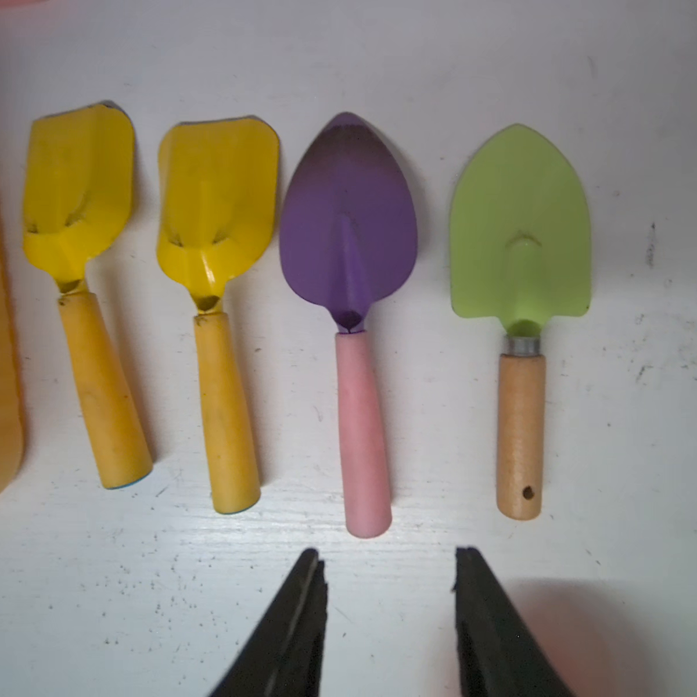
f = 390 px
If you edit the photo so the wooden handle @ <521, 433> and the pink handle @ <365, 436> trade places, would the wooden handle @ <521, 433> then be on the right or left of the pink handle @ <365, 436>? left
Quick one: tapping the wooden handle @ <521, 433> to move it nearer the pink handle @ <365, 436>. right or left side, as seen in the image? right
